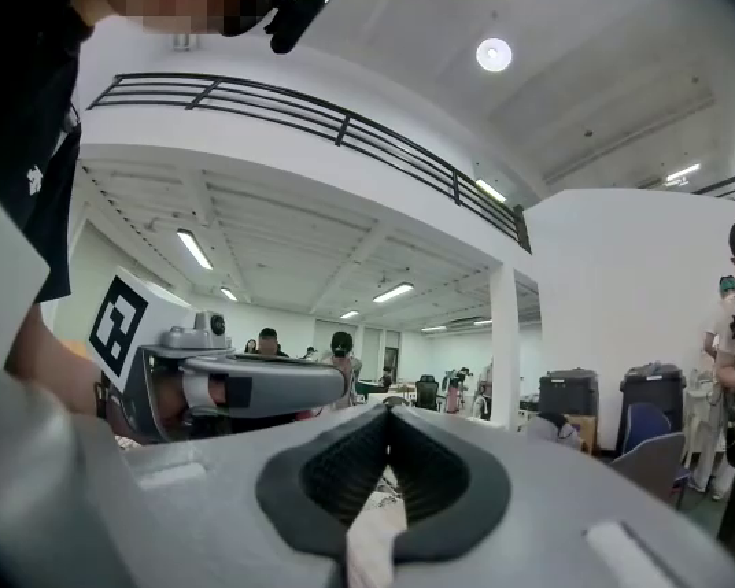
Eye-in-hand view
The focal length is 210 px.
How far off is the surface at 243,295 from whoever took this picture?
543 cm or so.
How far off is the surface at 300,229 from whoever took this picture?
252 cm or so.
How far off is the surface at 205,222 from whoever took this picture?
215 cm or so.
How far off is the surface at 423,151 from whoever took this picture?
238 cm or so.
